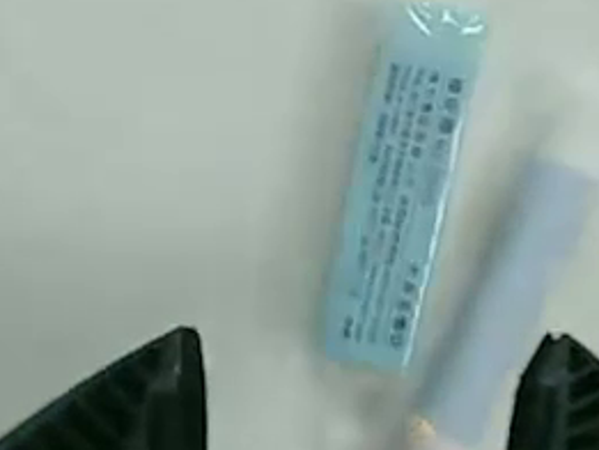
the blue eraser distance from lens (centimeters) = 18
